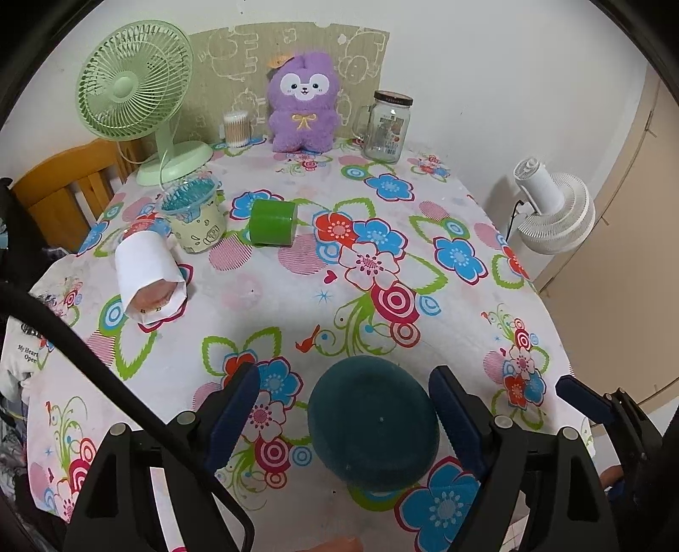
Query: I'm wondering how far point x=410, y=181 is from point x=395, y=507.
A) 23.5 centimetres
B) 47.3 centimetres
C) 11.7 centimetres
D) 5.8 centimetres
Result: B
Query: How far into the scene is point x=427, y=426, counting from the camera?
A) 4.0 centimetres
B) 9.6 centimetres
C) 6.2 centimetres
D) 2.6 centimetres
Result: B
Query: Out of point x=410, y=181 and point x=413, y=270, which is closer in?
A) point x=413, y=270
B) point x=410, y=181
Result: A
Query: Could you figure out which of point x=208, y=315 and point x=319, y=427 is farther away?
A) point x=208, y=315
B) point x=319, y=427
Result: A
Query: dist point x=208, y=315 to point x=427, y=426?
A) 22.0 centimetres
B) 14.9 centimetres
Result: A
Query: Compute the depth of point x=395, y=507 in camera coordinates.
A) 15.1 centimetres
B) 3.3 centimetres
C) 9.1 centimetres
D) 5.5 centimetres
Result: A
